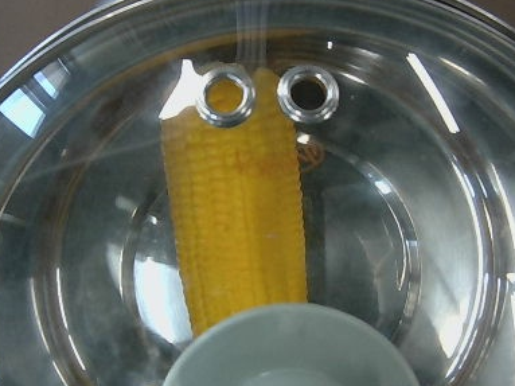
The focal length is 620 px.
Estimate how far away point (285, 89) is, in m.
0.216
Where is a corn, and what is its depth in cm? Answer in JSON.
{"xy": [233, 178], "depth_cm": 21.7}
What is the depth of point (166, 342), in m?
0.287
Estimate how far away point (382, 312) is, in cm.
28.1
